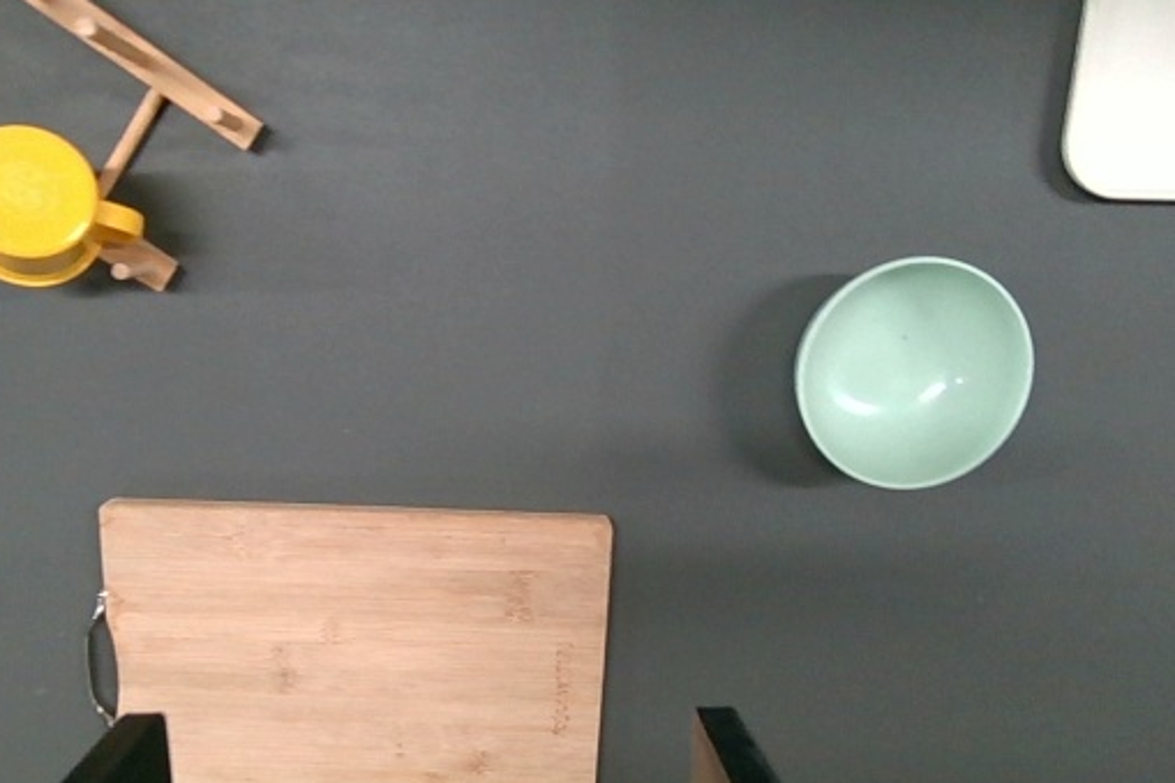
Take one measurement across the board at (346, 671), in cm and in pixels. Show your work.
Real span ~ 32.6 cm
Endpoints: (118, 664), (603, 680)
Span in the image = sqrt((603 - 118)**2 + (680 - 664)**2) = 485 px
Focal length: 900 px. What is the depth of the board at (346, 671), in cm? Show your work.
Depth = focal length * real span / span in the image = 900 * 32.6 / 485 = 60.5 cm
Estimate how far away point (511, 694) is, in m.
0.601
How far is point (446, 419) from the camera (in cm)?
57.5
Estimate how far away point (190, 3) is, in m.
0.524
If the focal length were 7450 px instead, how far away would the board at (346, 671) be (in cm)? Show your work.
Depth = focal length * real span / span in the image = 7450 * 32.6 / 485 = 500.8 cm
